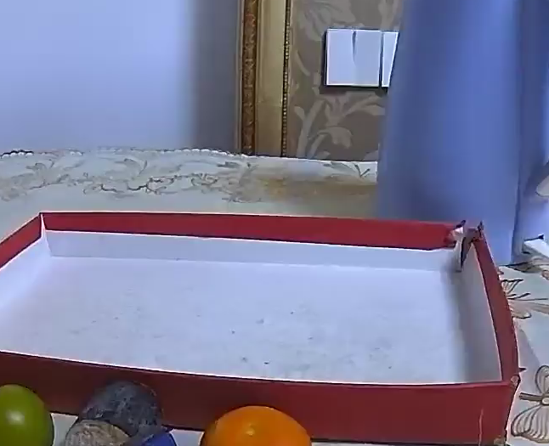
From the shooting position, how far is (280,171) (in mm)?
695

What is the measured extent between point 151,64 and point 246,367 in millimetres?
817

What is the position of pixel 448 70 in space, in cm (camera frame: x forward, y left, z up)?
(43.0, -12.0, 10.9)

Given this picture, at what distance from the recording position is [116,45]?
102.9 centimetres

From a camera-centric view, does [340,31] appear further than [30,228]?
Yes

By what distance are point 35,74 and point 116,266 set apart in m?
0.716

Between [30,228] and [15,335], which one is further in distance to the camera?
[30,228]

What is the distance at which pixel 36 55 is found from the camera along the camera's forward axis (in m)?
1.020

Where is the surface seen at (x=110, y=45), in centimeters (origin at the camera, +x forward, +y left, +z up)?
(102.7, 28.2, 30.0)

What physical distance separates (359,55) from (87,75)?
1.497ft

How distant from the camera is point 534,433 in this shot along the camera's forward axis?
26.9 centimetres

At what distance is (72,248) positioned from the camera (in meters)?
0.466

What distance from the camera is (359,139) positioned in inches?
40.14

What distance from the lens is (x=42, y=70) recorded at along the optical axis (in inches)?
40.50

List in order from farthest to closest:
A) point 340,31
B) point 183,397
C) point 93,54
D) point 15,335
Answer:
point 93,54 > point 340,31 > point 15,335 > point 183,397

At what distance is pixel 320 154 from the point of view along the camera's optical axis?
3.353ft

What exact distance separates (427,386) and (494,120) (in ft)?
0.794

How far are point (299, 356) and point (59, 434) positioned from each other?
5.28 inches

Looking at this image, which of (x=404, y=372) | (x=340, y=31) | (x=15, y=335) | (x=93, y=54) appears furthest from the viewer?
(x=93, y=54)

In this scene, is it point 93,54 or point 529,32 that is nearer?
point 529,32

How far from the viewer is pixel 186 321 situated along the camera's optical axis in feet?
1.229

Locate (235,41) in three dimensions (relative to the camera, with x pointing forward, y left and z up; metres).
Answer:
(1.043, 0.071, 0.305)

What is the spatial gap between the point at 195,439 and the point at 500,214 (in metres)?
0.283
